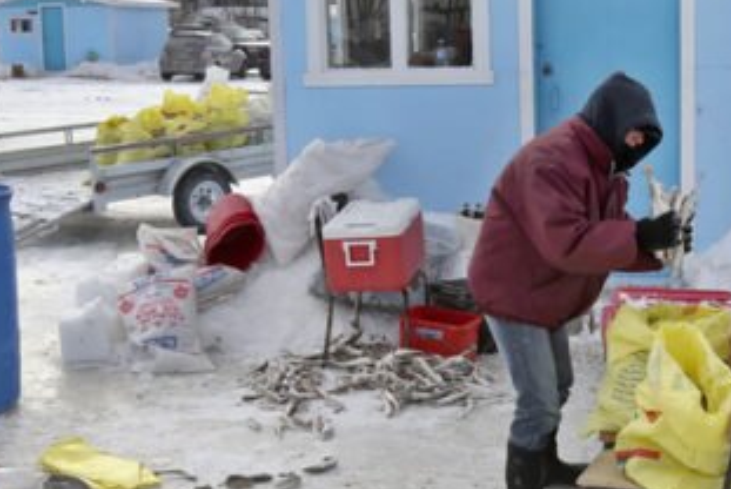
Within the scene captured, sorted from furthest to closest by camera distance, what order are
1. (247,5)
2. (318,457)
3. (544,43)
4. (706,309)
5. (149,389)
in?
1. (247,5)
2. (544,43)
3. (149,389)
4. (318,457)
5. (706,309)

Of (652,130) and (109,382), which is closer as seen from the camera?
(652,130)

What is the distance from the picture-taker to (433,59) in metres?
8.22

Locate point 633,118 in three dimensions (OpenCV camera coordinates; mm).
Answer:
(874, -410, 3977)

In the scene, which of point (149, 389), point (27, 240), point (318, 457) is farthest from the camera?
point (27, 240)

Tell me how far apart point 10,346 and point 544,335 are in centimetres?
292

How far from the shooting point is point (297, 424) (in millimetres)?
5808

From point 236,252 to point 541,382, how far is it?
3642mm

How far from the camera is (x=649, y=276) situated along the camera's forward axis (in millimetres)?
7819

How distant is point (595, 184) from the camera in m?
4.06

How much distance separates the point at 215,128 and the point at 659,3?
4.51 metres

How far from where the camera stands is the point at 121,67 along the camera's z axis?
37819mm

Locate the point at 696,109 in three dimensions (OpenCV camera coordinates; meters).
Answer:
(2.12, -0.86, 7.76)

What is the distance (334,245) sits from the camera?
21.7ft

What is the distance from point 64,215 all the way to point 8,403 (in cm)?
481

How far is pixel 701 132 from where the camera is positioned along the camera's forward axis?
7793 mm

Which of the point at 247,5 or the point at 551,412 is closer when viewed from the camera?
the point at 551,412

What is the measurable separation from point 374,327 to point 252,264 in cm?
87

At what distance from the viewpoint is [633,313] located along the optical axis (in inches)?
160

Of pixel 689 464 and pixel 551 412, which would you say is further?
pixel 551 412

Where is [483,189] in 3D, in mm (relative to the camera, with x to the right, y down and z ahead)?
(782, -367, 8182)

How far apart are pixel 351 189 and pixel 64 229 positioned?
4414mm

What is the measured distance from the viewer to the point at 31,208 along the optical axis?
10.9m
